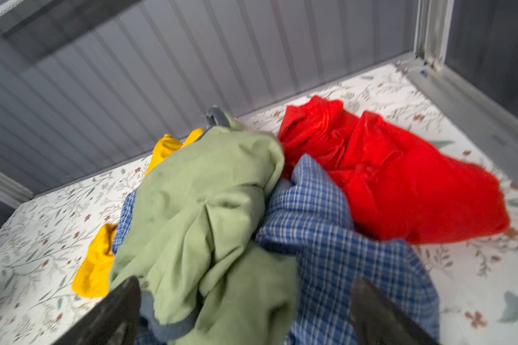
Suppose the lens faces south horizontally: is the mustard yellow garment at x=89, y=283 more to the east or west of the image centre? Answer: east
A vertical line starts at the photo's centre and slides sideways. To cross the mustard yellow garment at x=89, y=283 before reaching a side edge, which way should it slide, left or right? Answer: left
